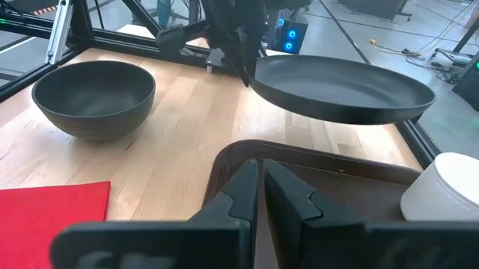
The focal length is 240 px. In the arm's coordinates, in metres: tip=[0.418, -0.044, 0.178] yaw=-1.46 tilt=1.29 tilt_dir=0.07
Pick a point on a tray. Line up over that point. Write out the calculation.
Tray: at (322, 168)
Spot straight below the gripper: below the image
Gap right in the image ≈ 0.145 m
Gap up in the image ≈ 0.197 m
Image right, in the arm's axes = (cos(yaw), sin(yaw)) = (cos(-1.46), sin(-1.46)) = (0.111, -0.994)
Image up, in the arm's axes = (-sin(yaw), cos(yaw)) = (0.994, 0.111)
Move = gap right × image right + gap up × image up = 0.145 × (0.111, -0.994) + 0.197 × (0.994, 0.111) = (0.212, -0.122) m
Target = tip + move = (0.418, -0.044) + (0.212, -0.122) = (0.630, -0.166) m
Distance to move = √(0.212² + (-0.122)²) = 0.245 m
Lined up before the move (within 0.02 m)? 0.245 ≥ 0.02, so no
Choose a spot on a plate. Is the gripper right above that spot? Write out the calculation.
Plate: at (340, 89)
Spot straight below the gripper: below the image
Gap right in the image ≈ 0.156 m
Gap up in the image ≈ 0.267 m
Image right, in the arm's axes = (cos(yaw), sin(yaw)) = (cos(-1.46), sin(-1.46)) = (0.111, -0.994)
Image up, in the arm's axes = (-sin(yaw), cos(yaw)) = (0.994, 0.111)
Move = gap right × image right + gap up × image up = 0.156 × (0.111, -0.994) + 0.267 × (0.994, 0.111) = (0.283, -0.125) m
Target = tip + move = (0.418, -0.044) + (0.283, -0.125) = (0.701, -0.169) m
Distance to move = √(0.283² + (-0.125)²) = 0.309 m
Lined up (within 0.02 m)? 0.309 ≥ 0.02, so no
